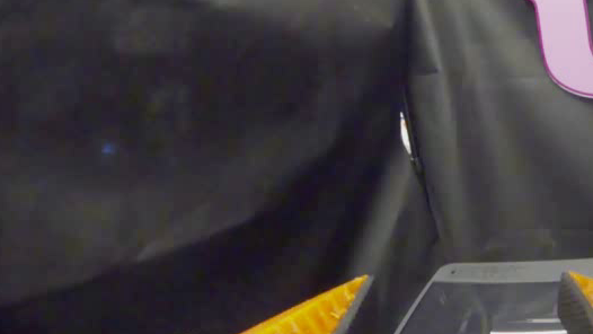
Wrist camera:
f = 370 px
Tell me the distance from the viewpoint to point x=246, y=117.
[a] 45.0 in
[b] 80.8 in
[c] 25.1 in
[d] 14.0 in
d
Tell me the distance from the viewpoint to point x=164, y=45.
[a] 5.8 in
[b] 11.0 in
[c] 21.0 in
b
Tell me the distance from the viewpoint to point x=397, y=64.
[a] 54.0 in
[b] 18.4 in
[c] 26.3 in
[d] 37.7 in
b
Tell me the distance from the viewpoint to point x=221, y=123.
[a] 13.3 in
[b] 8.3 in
a
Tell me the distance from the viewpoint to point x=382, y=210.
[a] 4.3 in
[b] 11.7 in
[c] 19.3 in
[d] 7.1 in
c
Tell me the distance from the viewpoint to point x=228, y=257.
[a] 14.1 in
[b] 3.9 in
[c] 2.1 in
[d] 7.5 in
a
